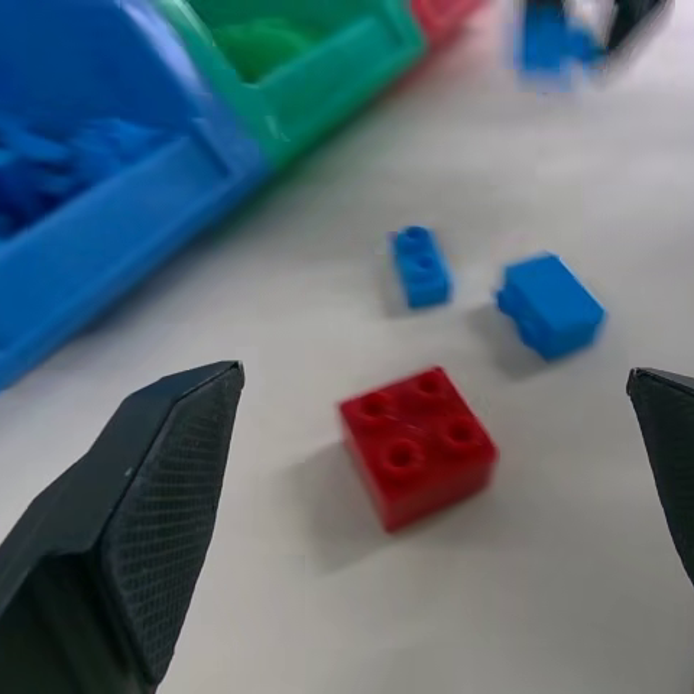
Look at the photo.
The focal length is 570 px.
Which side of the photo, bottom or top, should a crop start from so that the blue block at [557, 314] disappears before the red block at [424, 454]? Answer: Top.
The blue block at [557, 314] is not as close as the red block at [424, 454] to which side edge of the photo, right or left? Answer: Left.
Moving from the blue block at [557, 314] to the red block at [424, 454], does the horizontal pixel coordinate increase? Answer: No.
